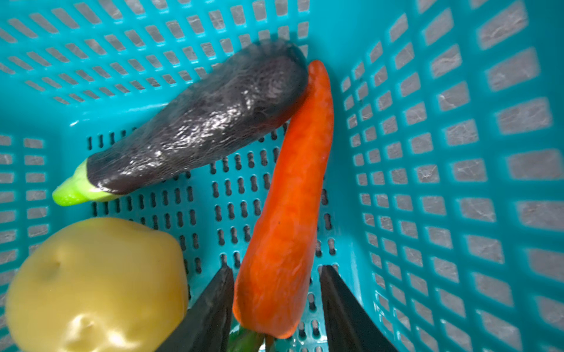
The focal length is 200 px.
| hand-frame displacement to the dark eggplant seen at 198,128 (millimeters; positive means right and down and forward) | (-39, -59, 38) |
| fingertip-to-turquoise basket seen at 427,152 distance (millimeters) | 82 |
